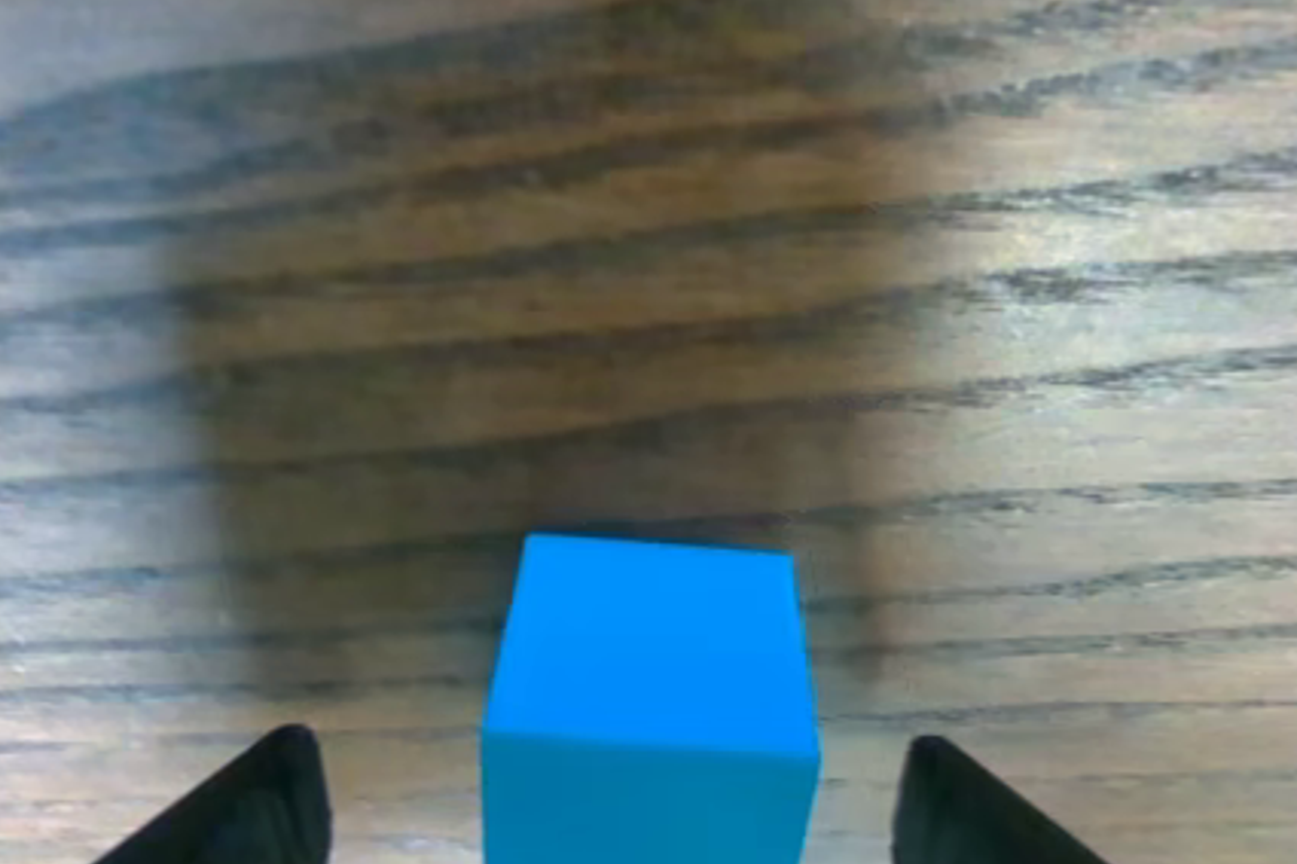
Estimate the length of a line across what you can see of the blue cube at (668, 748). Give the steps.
Actual size ≈ 2.5 cm
Edges: (483, 734), (820, 760)
Size in the image = √((820 - 483)² + (760 - 734)²) = 338 px
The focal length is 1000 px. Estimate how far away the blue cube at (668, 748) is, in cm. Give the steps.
Distance = focal length × actual size / size in the image = 1000 × 2.5 / 338 = 7.4 cm
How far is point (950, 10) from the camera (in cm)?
7.2
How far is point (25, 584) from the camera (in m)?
0.103
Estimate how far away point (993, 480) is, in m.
0.091
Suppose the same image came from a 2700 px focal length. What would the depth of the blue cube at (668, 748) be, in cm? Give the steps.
Distance = focal length × actual size / size in the image = 2700 × 2.5 / 338 = 20.0 cm
